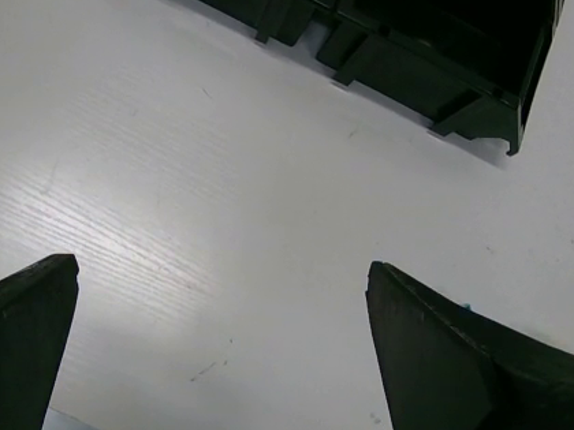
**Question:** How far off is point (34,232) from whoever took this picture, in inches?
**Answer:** About 13.8 in

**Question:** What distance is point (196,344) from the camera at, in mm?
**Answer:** About 367 mm

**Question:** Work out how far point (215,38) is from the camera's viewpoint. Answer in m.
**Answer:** About 0.410 m

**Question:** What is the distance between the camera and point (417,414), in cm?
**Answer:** About 10.9 cm

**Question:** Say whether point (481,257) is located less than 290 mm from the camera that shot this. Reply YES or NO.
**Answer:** NO

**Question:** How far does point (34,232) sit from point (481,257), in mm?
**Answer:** About 336 mm

